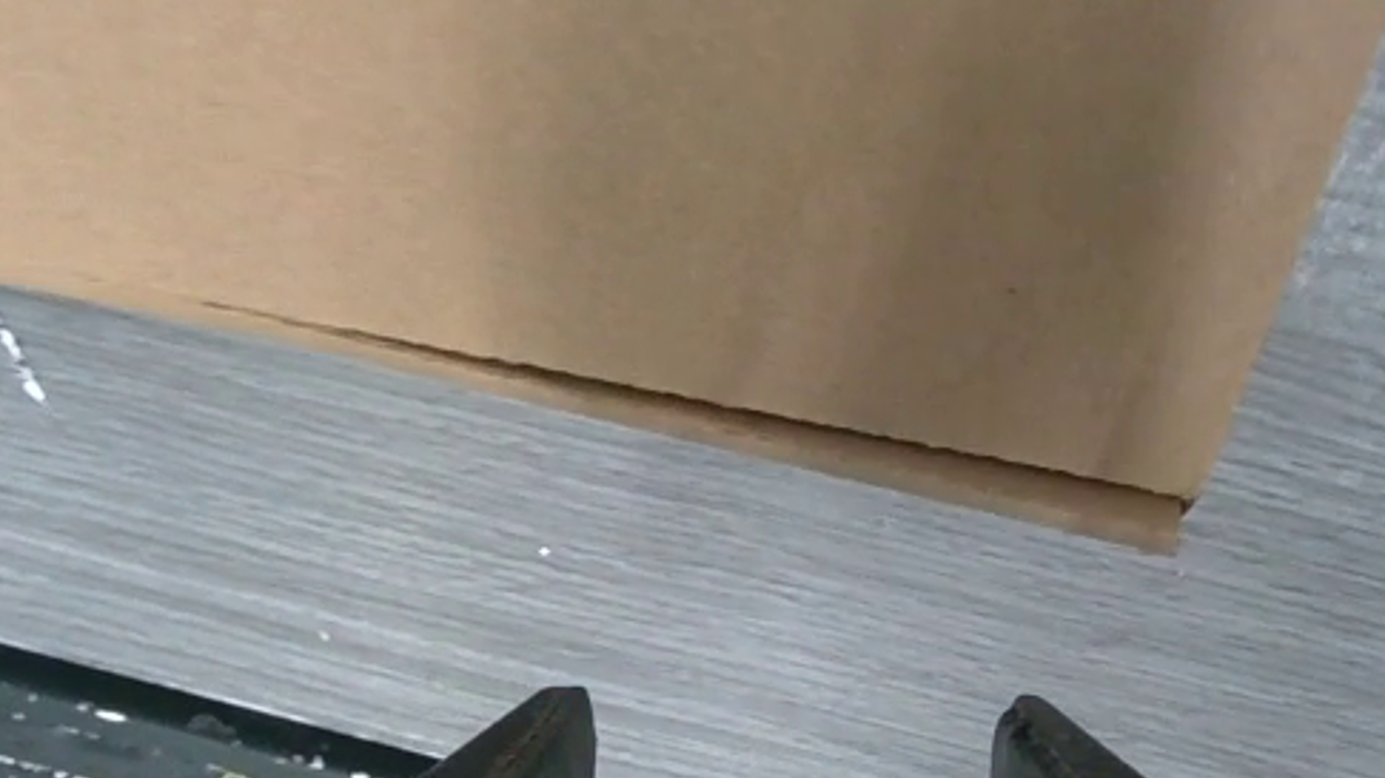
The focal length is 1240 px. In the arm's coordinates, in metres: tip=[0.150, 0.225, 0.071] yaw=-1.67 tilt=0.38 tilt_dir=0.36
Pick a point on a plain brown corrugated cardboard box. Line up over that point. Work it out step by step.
Plain brown corrugated cardboard box: pixel (810, 172)
Going straight down, the gripper lands at: (858, 478)
Offset right in the image ~ 0.003 m
Offset up in the image ~ 0.065 m
Image right, in the arm's axes = (cos(yaw), sin(yaw)) = (cos(-1.67), sin(-1.67)) = (-0.099, -0.995)
Image up, in the arm's axes = (-sin(yaw), cos(yaw)) = (0.995, -0.099)
Move = offset right * image right + offset up * image up = 0.003 * (-0.099, -0.995) + 0.065 * (0.995, -0.099) = (0.064, -0.009) m
Target = tip + move = (0.150, 0.225) + (0.064, -0.009) = (0.214, 0.216) m
Length of the move = sqrt(0.064**2 + (-0.009)**2) = 0.065 m
Lined up before moving (within 0.02 m)? 0.065 >= 0.02, so no
